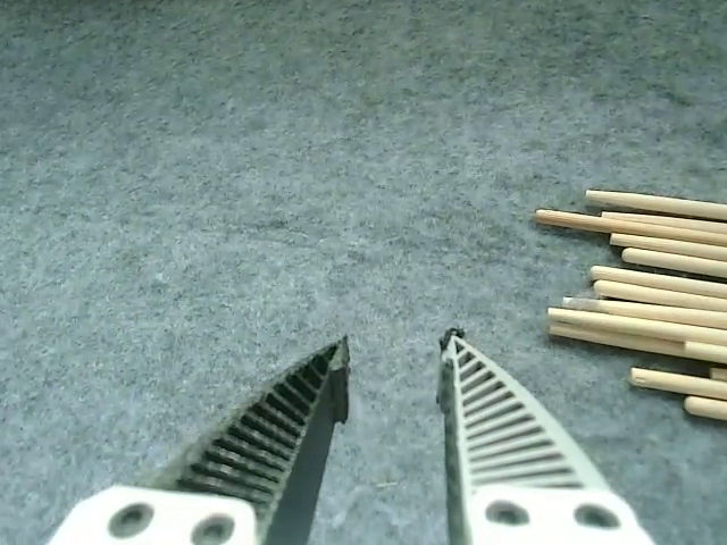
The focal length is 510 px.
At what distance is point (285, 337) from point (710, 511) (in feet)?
0.48

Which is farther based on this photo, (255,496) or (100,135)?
(100,135)

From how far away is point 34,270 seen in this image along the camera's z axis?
0.24m

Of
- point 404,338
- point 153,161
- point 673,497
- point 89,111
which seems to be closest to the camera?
point 673,497

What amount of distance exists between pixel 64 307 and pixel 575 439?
0.21 metres

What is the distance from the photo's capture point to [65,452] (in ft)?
0.63

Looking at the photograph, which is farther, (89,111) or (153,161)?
(89,111)

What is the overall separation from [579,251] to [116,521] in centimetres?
17.3

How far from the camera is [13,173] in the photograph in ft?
0.93

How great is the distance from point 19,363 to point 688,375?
0.26 meters

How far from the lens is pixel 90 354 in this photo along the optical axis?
0.21m

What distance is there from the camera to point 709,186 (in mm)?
196

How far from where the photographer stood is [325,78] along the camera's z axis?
27.2 centimetres

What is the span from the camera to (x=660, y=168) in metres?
0.20

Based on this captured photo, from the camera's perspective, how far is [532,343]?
179 mm

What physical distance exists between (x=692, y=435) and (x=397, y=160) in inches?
5.99

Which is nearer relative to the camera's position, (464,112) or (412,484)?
(412,484)

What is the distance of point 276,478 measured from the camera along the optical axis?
0.282 ft

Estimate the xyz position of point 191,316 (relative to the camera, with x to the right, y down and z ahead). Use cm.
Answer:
(-7.1, 1.9, 21.3)

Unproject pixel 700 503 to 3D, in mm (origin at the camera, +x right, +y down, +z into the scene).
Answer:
(97, 67, 147)

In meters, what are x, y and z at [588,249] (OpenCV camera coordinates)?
(0.085, -0.008, 0.193)

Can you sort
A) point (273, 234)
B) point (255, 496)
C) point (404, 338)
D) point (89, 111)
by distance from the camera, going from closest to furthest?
point (255, 496) < point (404, 338) < point (273, 234) < point (89, 111)

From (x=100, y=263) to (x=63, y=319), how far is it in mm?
29
